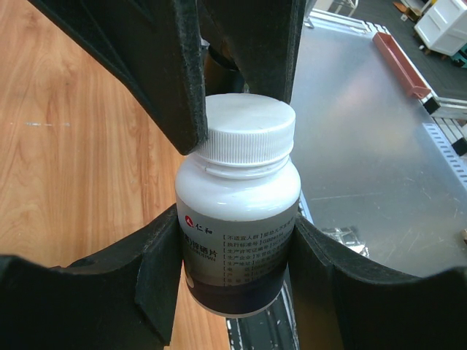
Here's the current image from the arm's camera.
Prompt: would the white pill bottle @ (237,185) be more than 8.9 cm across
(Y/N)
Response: N.

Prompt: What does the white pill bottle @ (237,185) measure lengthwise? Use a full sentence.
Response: The overall length of the white pill bottle @ (237,185) works out to 9.2 cm.

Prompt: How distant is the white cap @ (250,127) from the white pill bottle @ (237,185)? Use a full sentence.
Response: The Euclidean distance from the white pill bottle @ (237,185) to the white cap @ (250,127) measures 2.0 cm.

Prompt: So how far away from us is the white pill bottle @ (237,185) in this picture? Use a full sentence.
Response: The picture puts the white pill bottle @ (237,185) at a depth of 9.4 cm.

